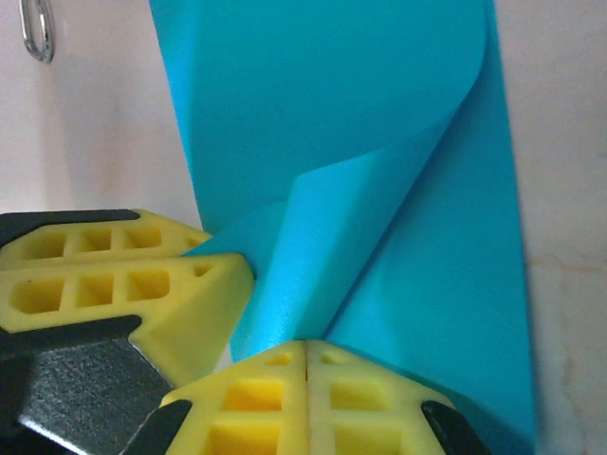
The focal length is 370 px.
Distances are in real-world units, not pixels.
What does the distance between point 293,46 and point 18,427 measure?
0.109m

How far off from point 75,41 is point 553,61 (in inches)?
8.34

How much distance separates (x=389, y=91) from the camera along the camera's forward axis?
75 mm

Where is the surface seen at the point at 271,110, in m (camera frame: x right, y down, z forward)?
(-0.008, -0.031, 0.099)

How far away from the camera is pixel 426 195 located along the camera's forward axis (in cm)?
7.4

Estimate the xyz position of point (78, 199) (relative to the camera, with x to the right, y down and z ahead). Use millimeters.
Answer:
(-136, -17, 225)

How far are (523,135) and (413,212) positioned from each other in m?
0.024

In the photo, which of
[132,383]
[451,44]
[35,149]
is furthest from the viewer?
[35,149]

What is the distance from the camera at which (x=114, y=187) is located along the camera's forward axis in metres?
0.184

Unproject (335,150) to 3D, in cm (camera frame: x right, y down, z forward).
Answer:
(0.8, -1.8, 8.7)

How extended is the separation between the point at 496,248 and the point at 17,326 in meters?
0.097

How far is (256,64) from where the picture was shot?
0.100 metres

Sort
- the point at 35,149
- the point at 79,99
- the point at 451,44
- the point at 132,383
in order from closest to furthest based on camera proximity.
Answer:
1. the point at 451,44
2. the point at 132,383
3. the point at 79,99
4. the point at 35,149

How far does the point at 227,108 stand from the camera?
0.364 ft

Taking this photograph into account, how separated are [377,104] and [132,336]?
2.83 inches

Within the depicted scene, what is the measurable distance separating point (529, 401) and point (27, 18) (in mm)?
299

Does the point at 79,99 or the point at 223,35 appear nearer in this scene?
the point at 223,35

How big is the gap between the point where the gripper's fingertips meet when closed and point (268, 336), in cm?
1.3

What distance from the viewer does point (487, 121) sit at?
6.5 centimetres

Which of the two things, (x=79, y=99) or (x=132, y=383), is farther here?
(x=79, y=99)

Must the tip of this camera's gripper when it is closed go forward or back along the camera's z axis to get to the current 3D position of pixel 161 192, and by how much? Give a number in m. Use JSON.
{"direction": "forward", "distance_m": 0.057}

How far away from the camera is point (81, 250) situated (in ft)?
0.337

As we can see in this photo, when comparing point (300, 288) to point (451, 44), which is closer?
point (451, 44)

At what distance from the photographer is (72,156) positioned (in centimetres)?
22.0

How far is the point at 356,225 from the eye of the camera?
74mm

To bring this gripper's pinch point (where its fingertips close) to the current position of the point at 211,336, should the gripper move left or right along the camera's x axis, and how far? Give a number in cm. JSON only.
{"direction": "left", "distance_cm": 2.5}

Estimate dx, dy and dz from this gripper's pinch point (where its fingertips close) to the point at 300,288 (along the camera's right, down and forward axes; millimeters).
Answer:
(-2, -19, -6)
